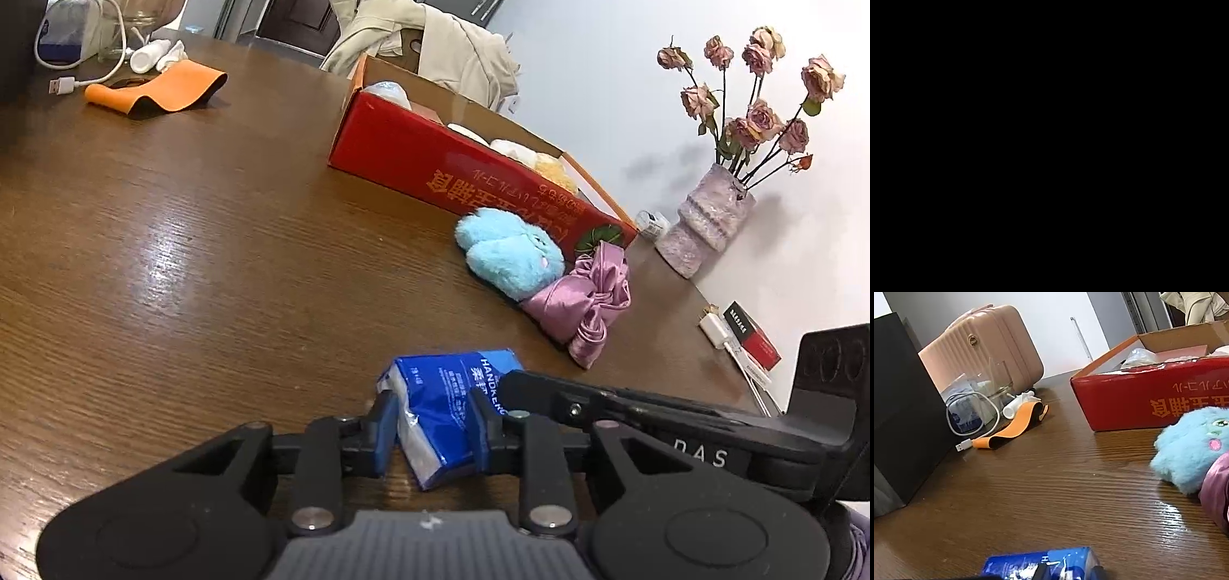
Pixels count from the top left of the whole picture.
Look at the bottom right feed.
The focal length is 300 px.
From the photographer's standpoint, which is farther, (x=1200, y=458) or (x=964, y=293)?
(x=964, y=293)

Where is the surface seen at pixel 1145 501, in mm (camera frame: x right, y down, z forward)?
(70, 48, 215)

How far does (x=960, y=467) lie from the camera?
1.568ft

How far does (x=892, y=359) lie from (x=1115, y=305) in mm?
3017

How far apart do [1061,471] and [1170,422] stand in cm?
12.6

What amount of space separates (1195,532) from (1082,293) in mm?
2865

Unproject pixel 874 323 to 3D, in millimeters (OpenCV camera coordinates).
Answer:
(-342, -239, 493)

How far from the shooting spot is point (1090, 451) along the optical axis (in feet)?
1.071

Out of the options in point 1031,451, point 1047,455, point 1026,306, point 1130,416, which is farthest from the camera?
point 1026,306

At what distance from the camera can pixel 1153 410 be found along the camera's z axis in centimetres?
30.2

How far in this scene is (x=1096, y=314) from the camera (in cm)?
272.3

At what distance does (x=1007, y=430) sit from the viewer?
19.93 inches

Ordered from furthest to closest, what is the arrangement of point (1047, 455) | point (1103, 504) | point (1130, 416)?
point (1047, 455) > point (1130, 416) > point (1103, 504)

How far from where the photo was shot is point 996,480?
366 millimetres

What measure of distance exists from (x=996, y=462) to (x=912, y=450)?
19.0 centimetres

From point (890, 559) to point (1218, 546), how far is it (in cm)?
34.9

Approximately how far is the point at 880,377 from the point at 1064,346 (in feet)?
9.052

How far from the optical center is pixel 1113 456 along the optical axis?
11.65 inches

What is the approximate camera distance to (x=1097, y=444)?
1.094ft

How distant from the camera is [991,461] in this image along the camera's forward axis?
42.7 cm

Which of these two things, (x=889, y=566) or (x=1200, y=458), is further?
(x=889, y=566)

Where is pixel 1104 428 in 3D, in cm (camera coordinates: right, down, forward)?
(6.2, -1.0, 35.2)

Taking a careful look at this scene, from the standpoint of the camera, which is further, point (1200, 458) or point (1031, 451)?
point (1031, 451)
